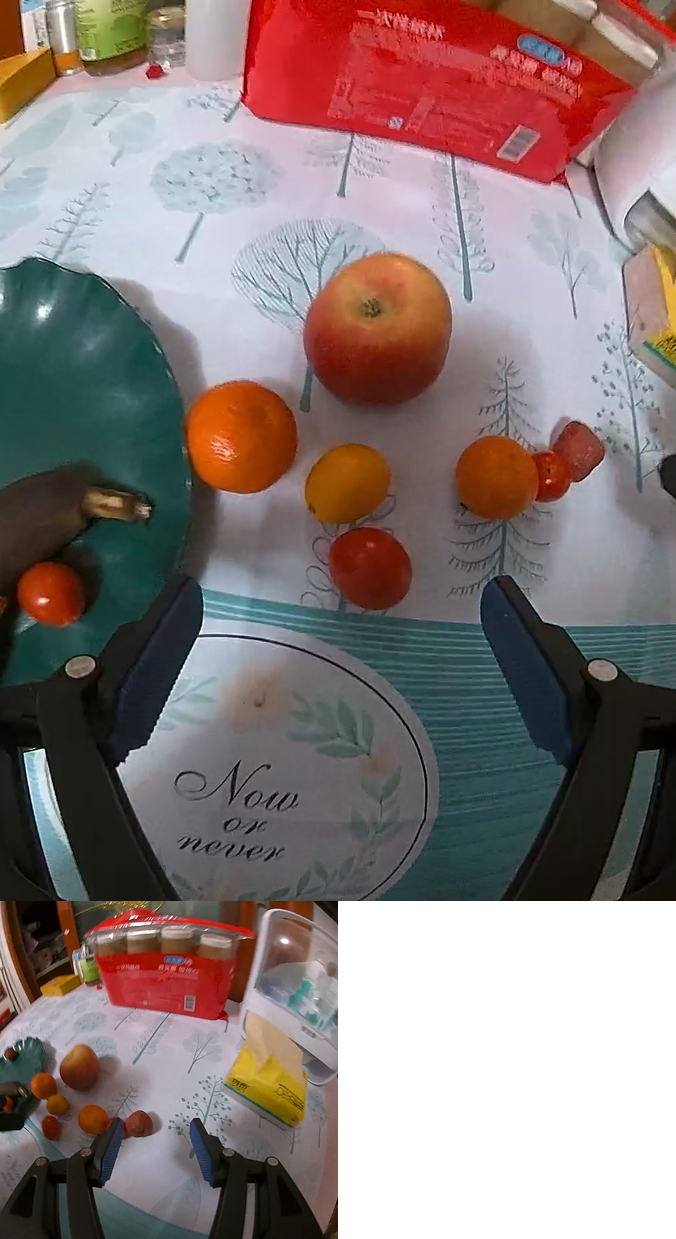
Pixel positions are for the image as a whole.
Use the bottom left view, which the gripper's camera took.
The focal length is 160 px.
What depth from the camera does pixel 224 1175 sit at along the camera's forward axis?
0.062m

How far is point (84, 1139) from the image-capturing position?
18.0 cm

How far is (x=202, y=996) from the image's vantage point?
0.943 feet

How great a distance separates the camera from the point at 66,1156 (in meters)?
0.162

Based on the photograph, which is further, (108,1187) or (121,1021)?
(121,1021)

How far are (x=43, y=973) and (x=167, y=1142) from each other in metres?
1.576

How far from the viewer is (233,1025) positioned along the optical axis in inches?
13.11

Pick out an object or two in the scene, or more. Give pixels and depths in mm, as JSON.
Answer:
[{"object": "date", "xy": [139, 1123], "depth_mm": 173}]

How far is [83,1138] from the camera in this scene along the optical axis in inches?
7.15

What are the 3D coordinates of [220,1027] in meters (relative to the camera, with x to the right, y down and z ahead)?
(0.111, -0.091, 0.323)

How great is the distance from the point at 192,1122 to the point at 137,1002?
1.031 feet

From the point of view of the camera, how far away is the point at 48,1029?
12.89 inches

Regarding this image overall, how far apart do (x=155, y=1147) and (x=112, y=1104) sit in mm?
87

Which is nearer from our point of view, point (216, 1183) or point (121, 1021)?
point (216, 1183)

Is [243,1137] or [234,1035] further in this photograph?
[234,1035]

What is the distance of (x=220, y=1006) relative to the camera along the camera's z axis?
0.311m

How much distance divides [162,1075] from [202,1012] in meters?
0.173

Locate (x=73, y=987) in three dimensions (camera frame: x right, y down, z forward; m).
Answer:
(-0.359, -0.329, 0.471)
